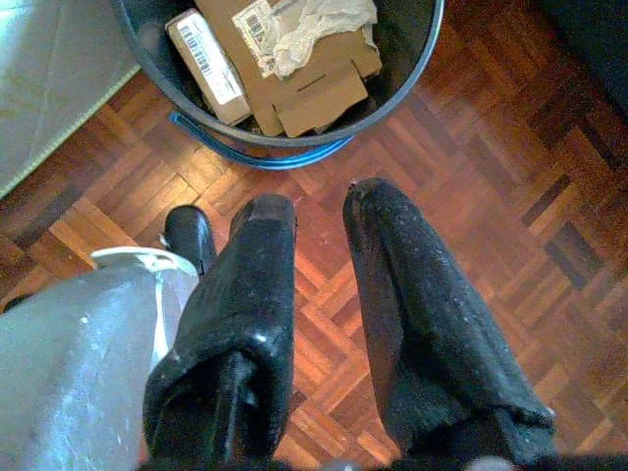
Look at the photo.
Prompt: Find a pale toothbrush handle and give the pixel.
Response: I don't see the pale toothbrush handle anywhere in the frame.

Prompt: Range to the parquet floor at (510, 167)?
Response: About 27.2 inches

